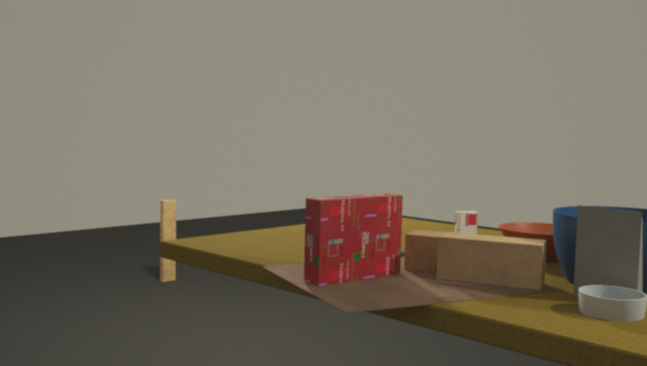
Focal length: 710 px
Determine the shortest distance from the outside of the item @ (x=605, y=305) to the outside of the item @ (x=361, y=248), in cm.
25 cm.
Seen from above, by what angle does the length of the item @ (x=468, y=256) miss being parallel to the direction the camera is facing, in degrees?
67°.
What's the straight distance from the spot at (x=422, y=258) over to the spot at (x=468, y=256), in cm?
8 cm.
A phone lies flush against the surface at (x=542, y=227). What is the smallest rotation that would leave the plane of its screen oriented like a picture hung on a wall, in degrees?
31°.
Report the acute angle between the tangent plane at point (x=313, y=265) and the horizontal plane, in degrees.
90°.
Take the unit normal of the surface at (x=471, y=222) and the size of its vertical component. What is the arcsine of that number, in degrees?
0°.
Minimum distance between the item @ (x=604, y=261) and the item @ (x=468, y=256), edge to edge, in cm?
4 cm.
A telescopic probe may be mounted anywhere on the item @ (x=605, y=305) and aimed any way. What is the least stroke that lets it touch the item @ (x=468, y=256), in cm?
8 cm.
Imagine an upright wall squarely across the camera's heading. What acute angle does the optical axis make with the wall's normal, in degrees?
5°.
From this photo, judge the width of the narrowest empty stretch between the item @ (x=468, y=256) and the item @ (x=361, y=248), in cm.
6 cm.
